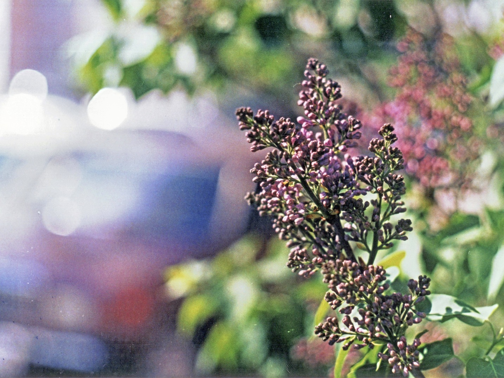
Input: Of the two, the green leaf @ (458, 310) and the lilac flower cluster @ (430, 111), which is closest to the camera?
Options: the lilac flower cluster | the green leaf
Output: the green leaf
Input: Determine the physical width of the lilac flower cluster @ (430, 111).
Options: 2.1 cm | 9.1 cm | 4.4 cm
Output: 9.1 cm
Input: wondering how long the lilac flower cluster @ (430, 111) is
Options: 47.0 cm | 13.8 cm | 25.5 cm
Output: 13.8 cm
